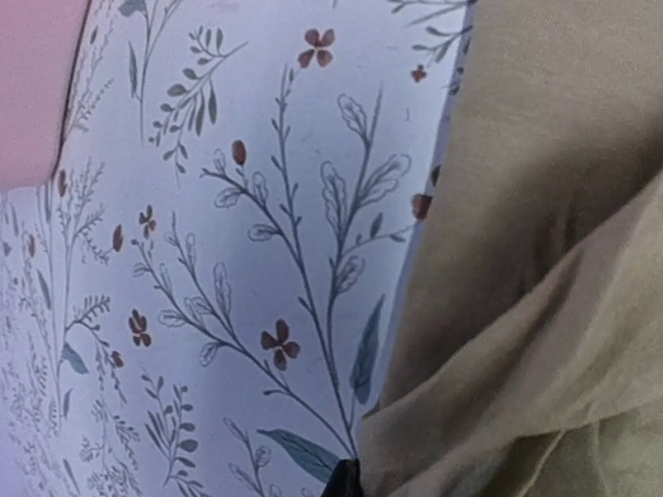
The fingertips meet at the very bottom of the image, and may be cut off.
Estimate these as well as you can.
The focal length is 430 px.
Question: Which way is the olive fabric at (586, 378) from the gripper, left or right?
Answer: right

